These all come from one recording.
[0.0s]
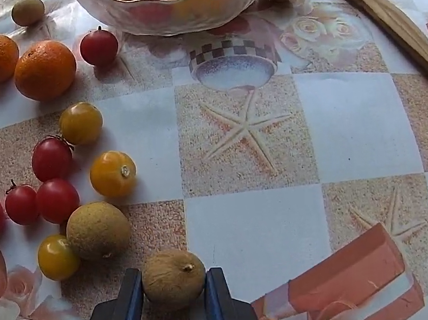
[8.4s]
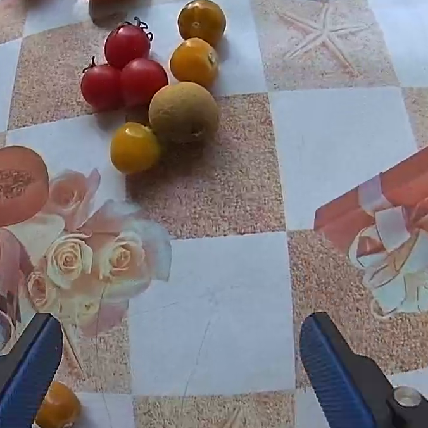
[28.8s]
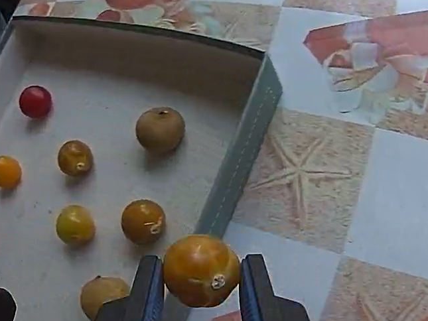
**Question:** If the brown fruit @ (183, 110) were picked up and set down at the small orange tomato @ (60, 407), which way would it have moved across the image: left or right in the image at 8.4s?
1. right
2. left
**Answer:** 2

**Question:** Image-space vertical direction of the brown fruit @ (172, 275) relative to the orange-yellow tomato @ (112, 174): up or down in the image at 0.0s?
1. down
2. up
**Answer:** 1

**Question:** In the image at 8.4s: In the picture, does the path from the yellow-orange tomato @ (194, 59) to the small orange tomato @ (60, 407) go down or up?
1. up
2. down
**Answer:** 2

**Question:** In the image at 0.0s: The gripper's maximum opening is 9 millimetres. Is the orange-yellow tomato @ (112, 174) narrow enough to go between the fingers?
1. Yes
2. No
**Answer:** 2

